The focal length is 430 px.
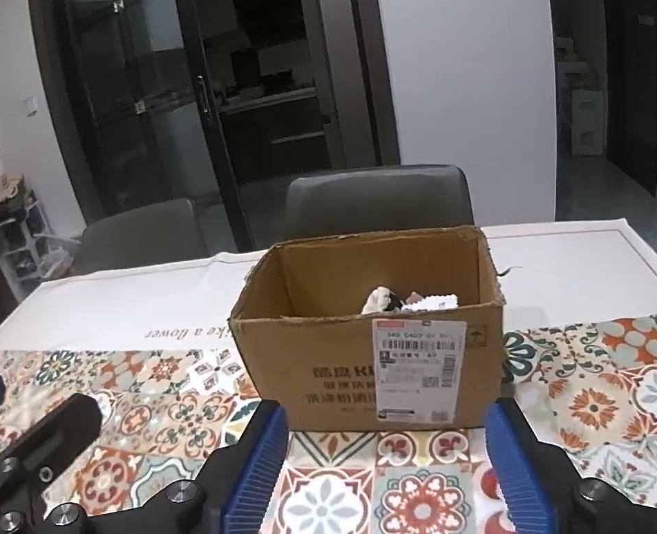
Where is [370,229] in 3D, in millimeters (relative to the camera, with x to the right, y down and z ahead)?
(80, -71, 812)

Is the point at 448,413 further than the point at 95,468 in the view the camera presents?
No

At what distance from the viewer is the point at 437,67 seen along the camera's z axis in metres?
1.315

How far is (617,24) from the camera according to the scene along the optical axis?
231.7 cm

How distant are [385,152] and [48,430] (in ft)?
4.984

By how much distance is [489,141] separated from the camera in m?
1.409

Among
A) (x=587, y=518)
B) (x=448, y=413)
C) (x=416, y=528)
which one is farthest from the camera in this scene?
(x=448, y=413)

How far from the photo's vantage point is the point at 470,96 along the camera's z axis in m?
1.342

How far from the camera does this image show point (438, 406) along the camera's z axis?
14.43 inches

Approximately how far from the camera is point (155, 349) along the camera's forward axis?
622mm

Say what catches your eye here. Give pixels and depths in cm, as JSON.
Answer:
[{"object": "open cardboard box", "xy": [373, 358], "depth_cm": 34.8}]

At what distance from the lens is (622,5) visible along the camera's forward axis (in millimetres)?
2145

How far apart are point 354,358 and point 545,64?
137.2 cm

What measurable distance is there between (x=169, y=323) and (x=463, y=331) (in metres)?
0.521

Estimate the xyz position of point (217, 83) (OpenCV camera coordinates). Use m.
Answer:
(-1.068, -1.704, 3.640)

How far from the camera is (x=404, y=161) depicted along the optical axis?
1.518 metres

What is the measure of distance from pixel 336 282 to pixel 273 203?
277.8 centimetres

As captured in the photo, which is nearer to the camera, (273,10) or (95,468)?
(95,468)
